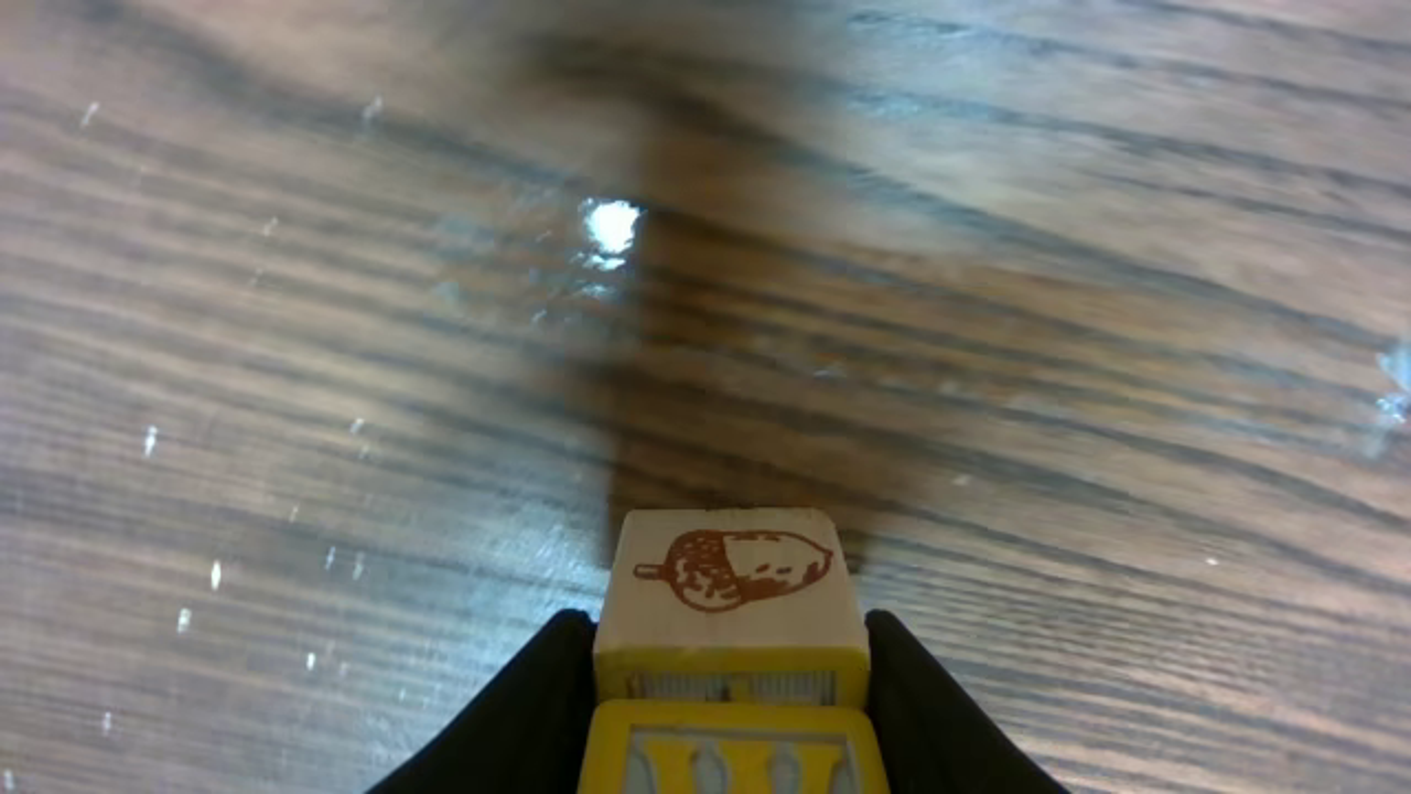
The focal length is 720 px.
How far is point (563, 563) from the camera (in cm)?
10.8
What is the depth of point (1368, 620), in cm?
10.9
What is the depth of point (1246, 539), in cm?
10.5
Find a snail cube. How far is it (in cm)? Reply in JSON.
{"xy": [733, 616], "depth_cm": 8.1}
